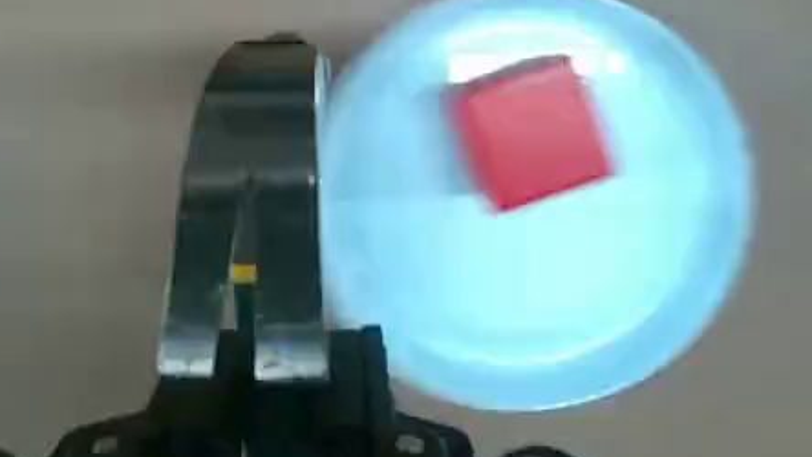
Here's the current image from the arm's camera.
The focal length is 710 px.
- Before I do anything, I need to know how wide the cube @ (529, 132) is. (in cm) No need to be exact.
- Approx. 5 centimeters.
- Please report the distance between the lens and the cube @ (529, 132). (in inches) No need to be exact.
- Approx. 10 inches.
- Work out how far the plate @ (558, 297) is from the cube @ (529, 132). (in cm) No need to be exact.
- Approx. 9 centimeters.
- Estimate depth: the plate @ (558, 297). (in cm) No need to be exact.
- Approx. 31 centimeters.
